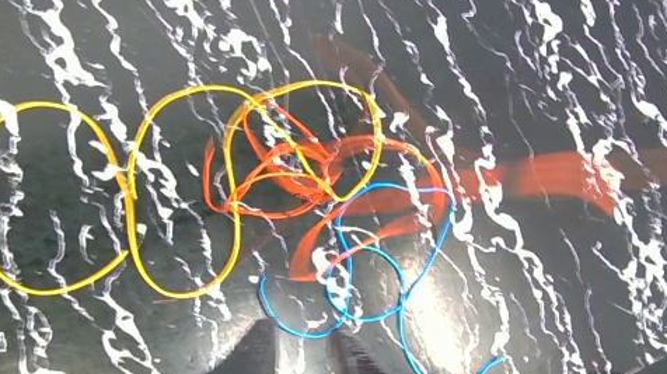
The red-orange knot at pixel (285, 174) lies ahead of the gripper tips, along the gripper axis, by 25.6 cm.
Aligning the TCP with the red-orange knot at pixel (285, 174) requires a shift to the left.
